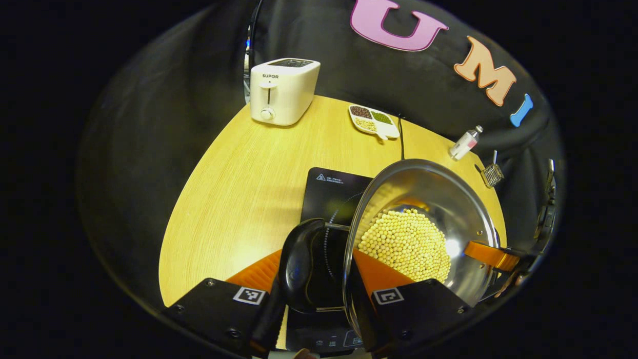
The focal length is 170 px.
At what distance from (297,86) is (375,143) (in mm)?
255

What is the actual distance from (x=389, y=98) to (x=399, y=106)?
5.7 cm

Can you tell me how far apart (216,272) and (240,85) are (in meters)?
0.688

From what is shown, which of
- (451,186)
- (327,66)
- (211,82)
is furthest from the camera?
(327,66)

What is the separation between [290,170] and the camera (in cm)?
30.5

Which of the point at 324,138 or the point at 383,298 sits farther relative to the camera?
the point at 324,138

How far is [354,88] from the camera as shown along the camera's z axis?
503 millimetres

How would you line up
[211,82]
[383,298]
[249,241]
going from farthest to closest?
[211,82] → [249,241] → [383,298]

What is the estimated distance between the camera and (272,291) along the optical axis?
7.0cm

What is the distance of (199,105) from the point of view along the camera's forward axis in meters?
0.368

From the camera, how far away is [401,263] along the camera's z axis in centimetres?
15.7

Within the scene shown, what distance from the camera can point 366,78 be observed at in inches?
17.94

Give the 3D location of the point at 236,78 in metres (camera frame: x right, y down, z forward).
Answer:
(-0.311, -0.436, 0.449)

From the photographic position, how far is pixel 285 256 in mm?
93

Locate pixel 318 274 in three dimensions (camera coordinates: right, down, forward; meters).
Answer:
(-0.001, 0.118, 0.151)

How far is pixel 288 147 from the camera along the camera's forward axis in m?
0.339

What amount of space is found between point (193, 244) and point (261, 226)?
127 mm

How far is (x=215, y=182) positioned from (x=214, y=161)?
0.057 m

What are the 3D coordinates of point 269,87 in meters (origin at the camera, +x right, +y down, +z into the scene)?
(-0.101, -0.212, 0.274)

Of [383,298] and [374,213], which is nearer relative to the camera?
[383,298]

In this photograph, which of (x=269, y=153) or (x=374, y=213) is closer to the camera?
(x=374, y=213)

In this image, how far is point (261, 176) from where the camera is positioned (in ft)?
0.934

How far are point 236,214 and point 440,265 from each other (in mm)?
329
